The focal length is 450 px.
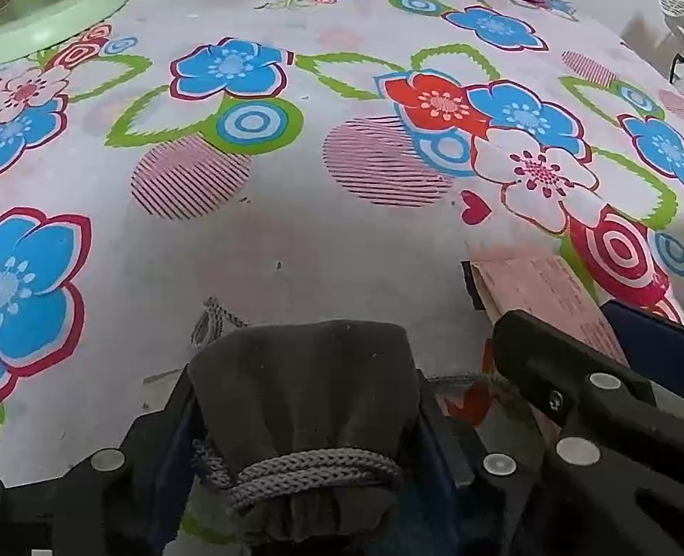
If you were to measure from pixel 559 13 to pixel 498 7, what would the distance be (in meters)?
0.087

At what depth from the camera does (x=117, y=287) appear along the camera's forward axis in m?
0.147

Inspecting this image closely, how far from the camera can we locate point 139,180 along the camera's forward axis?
17.9 centimetres

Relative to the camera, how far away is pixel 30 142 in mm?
196

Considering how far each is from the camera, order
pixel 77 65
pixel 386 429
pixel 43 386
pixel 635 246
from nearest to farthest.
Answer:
1. pixel 386 429
2. pixel 43 386
3. pixel 635 246
4. pixel 77 65

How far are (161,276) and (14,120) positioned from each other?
0.176 meters

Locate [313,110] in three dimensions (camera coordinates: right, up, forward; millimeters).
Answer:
(-14, 85, 216)

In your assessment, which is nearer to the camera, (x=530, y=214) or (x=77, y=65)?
(x=530, y=214)

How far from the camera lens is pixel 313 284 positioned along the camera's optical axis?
153 millimetres

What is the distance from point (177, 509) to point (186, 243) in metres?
0.106

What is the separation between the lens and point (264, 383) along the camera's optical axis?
0.097 m

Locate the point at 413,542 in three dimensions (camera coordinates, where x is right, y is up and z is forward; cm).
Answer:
(2.1, -7.2, 10.6)

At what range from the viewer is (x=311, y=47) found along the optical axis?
261 mm

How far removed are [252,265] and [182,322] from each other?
3.3cm

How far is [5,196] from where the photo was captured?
171 millimetres

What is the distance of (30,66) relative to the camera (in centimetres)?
25.4

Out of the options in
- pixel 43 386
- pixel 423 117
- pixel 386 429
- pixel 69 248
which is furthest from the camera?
pixel 423 117

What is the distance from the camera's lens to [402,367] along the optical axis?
10.2cm

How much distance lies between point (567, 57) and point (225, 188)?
0.960ft

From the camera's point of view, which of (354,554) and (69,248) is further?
(69,248)

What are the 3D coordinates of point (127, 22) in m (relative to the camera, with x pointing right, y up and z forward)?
(-0.172, 0.210, 0.294)

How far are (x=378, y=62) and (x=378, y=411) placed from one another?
226mm

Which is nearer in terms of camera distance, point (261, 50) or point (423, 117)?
point (423, 117)
